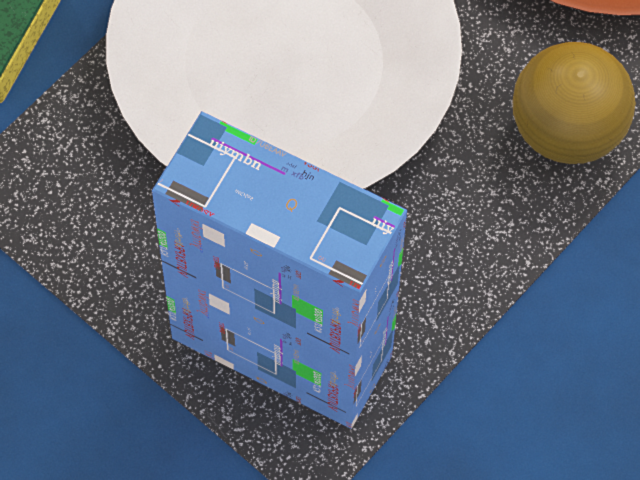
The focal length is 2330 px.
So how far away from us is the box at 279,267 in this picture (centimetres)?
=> 92.1 centimeters
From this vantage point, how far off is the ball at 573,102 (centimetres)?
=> 105.6 centimeters
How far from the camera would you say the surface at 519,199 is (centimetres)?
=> 109.5 centimeters
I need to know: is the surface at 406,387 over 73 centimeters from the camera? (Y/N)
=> Y
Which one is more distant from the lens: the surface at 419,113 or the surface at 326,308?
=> The surface at 419,113
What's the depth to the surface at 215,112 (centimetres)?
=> 110.8 centimeters
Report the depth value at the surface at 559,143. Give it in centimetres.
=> 106.5 centimeters
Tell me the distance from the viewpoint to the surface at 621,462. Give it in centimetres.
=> 104.6 centimeters
